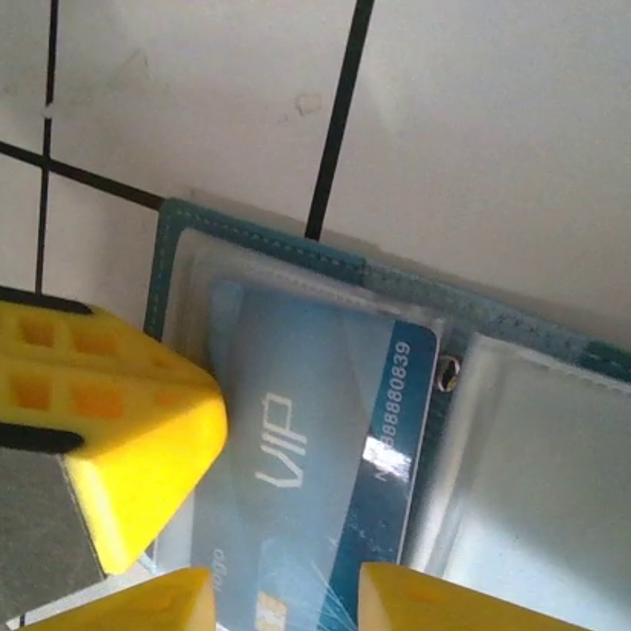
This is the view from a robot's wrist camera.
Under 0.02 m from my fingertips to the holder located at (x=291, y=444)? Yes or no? no
